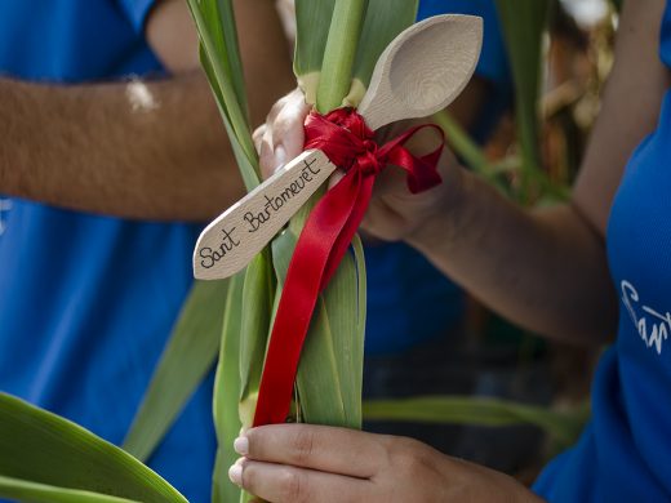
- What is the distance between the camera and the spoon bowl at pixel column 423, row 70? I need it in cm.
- 64.9 centimetres
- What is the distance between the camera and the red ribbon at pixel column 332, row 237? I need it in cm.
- 63.0 centimetres
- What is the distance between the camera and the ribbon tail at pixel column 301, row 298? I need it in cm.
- 63.0 centimetres
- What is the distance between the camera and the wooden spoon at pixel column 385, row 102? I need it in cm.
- 64.1 centimetres
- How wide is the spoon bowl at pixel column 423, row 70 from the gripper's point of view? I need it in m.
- 0.040 metres
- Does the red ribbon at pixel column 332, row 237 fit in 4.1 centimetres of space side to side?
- yes
